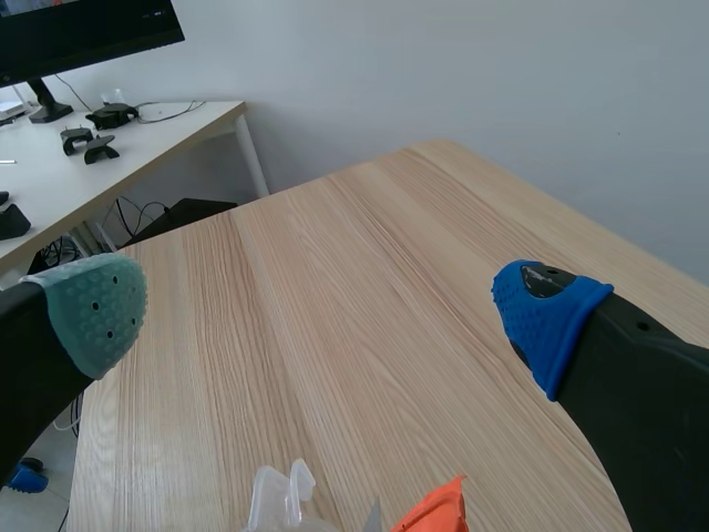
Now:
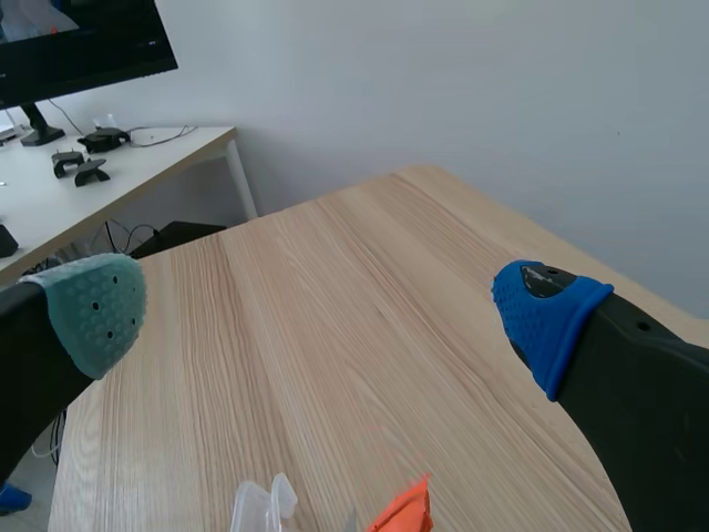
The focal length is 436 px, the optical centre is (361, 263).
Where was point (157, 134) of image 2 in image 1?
[166, 109]
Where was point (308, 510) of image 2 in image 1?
[326, 492]
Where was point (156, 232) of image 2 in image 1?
[167, 209]
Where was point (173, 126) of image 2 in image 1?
[181, 101]
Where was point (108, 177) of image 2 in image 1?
[117, 154]
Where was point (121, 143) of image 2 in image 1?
[129, 119]
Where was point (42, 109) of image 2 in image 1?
[49, 84]
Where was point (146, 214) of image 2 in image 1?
[157, 191]
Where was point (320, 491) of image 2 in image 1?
[338, 474]
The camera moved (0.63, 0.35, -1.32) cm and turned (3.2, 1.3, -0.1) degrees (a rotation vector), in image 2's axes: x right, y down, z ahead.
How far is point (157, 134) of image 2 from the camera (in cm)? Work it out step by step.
Same point in image 1: (166, 109)
Lens distortion: small
Without the rotation = (166, 109) rotated by (-3.2, -1.3, 0.1) degrees = (158, 134)
Parallax in x = 158 - 157 = 1 px, too small to triangulate
Estimated depth: about 132.4 cm
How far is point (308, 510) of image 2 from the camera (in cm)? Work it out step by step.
Same point in image 1: (326, 492)
Lens distortion: small
Without the rotation = (326, 492) rotated by (-3.2, -1.3, 0.1) degrees = (314, 525)
Parallax in y = 525 - 510 = 15 px
Pixels from centre = 525 - 263 = 262 px
Depth = (focal length * move down - pixels from centre * move ahead) / parallax = (436 * 0.35 - 262 * (-1.32)) / 15 = (152.6 - (-345.84)) / 15 = 498.44 / 15 = 33.2 cm
